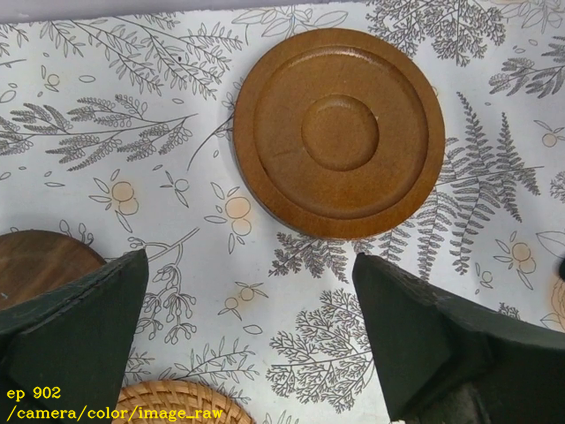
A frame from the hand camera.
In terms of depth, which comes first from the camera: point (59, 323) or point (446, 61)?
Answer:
point (59, 323)
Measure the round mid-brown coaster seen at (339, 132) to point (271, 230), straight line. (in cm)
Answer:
~6.2 centimeters
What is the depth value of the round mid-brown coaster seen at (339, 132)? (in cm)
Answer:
~19.9 centimeters
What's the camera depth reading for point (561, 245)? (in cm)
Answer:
~21.8 centimeters
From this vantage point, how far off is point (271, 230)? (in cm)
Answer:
~19.4 centimeters
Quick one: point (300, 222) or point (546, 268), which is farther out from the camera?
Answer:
point (546, 268)
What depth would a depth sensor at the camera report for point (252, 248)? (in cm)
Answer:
~19.1 centimeters
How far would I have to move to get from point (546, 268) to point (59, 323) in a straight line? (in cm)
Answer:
~23.6 centimeters
